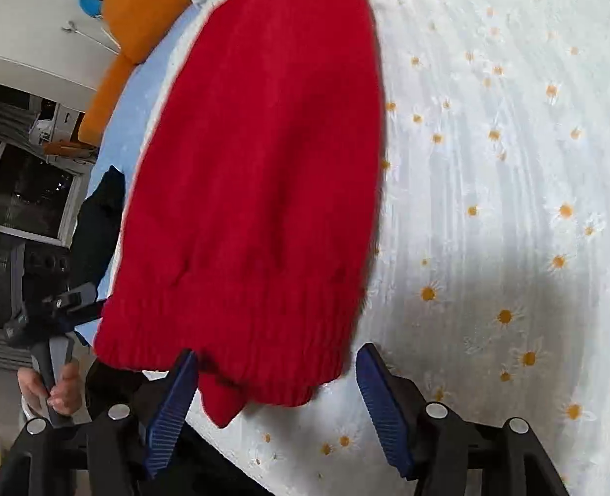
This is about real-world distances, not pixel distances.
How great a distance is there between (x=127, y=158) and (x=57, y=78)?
1.05 m

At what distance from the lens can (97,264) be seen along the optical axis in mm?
535

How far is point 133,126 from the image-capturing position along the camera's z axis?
71.2cm

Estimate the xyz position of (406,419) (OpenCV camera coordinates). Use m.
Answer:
(0.030, 0.048, 0.073)

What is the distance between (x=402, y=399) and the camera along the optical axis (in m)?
0.08

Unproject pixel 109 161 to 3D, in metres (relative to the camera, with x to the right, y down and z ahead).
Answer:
(-0.619, -0.294, 0.796)

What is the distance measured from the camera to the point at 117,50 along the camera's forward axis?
1.16m

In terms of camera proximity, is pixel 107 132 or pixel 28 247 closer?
pixel 28 247

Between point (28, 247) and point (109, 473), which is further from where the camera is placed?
point (28, 247)

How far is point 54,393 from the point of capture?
0.718ft

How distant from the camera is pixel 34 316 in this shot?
0.20m

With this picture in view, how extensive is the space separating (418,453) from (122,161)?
0.85 metres

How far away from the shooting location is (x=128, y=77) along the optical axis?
1.00 meters

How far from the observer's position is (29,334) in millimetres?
207

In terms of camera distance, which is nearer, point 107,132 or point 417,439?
point 417,439

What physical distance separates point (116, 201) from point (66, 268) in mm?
292

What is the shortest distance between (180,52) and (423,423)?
0.83m
